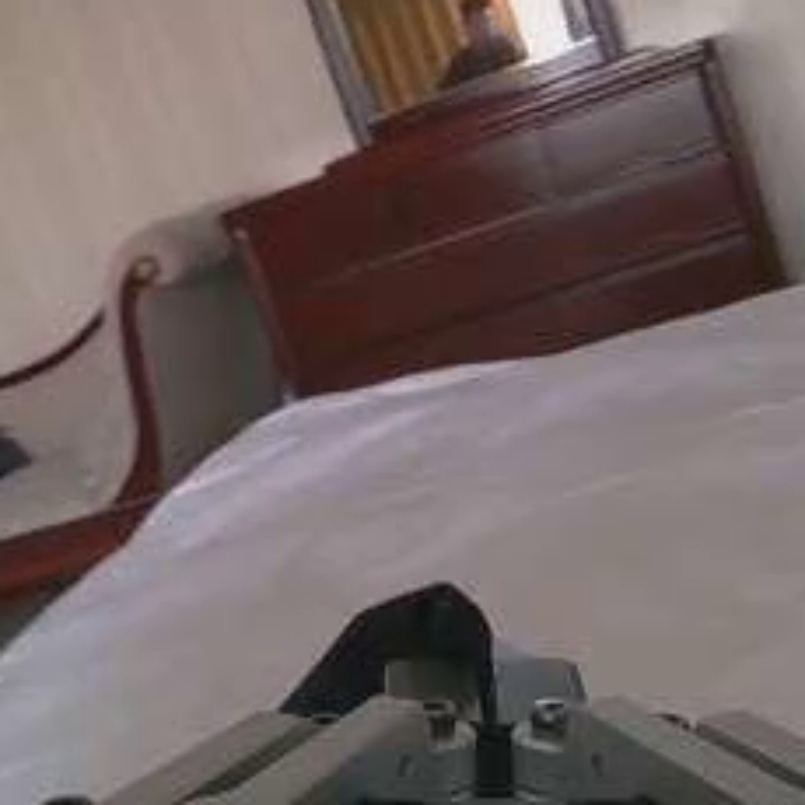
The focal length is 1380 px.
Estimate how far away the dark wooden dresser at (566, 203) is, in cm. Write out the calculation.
True span ≈ 109.0 cm
Endpoints: (255, 290), (744, 154)
Span in the image = √((744 − 255)² + (290 − 154)²) = 508 px
Depth = focal length × true span ÷ span in the image = 1380 × 109.0 ÷ 508 = 296.1 cm
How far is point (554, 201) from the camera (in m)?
2.83
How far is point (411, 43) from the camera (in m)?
3.25
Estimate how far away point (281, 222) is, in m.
3.00
